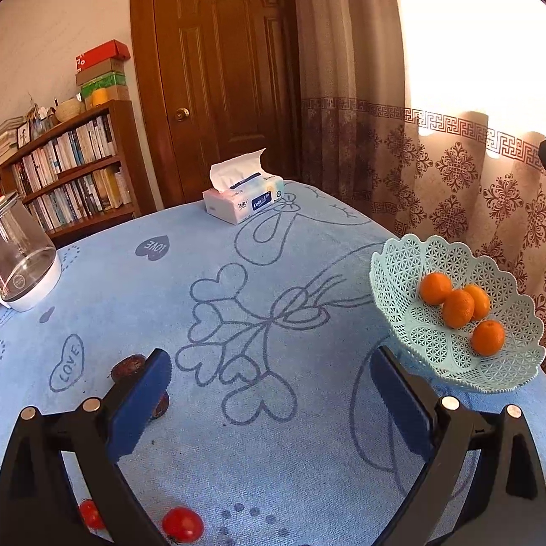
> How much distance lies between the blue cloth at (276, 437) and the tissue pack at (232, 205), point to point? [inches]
roughly 13.6 inches
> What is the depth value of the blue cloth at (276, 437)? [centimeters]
roughly 17.4 centimeters
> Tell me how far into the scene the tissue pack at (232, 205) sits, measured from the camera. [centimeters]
roughly 41.1 centimeters
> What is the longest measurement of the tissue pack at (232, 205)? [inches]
roughly 5.9 inches
